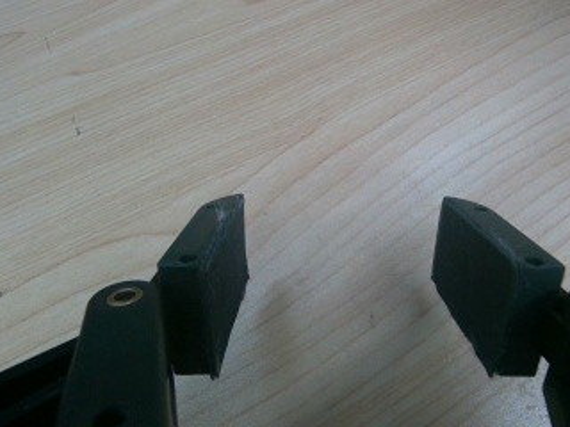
Has the spot at column 403, row 338 got more than 6.3cm of space between it and the camera? Return a boolean. Answer: true
depth of the bare wooden table at column 303, row 107 Answer: Looks like 15.6cm.
Tell me how far into the scene the spot at column 512, row 285 sits, measured from the camera. Answer: Maybe 6.8cm.
From this vantage point, how far off is the spot at column 332, row 203? Answer: Roughly 13.3cm from the viewpoint.
How far does the camera sit from the spot at column 166, row 201? Answer: Looks like 14.4cm.
What is the distance between the camera and the spot at column 314, row 153? Answer: Depth: 14.4cm.
Can you tell how far the spot at column 321, row 388 is from the camera? Answer: That's 10.6cm.
